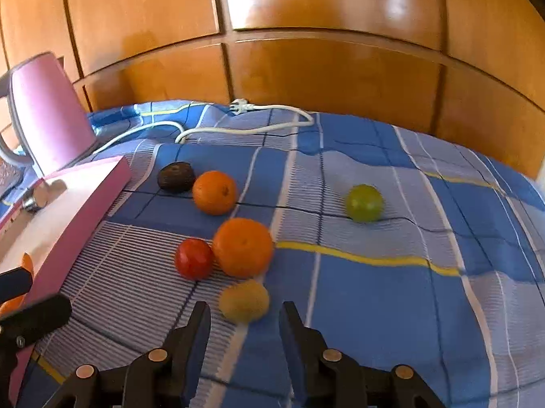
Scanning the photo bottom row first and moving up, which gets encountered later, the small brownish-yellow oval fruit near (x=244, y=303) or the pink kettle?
the pink kettle

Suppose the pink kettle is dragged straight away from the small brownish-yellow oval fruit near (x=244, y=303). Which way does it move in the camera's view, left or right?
left

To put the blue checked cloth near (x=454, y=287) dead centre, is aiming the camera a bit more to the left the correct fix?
no

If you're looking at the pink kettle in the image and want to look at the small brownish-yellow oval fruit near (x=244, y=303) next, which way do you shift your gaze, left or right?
right

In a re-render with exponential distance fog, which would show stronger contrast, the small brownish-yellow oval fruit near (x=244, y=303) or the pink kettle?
the small brownish-yellow oval fruit

